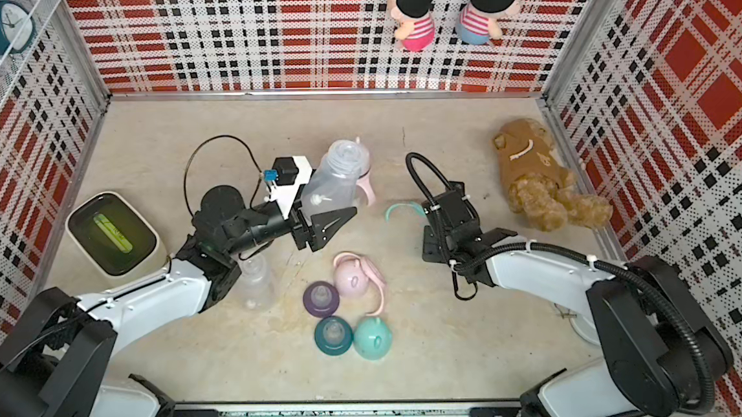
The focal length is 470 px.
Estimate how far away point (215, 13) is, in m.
1.105
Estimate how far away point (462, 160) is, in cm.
111.1
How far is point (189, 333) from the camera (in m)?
0.863
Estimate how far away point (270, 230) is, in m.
0.689
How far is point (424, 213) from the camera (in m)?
0.769
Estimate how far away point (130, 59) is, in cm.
119.9
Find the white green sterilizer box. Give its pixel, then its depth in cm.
(116, 239), 91.6 cm
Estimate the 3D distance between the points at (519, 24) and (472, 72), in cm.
17.1
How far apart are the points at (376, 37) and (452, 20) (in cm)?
18.2
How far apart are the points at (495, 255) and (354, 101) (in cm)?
68.9
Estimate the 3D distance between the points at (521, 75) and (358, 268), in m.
0.711
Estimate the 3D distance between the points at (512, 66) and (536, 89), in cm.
11.9
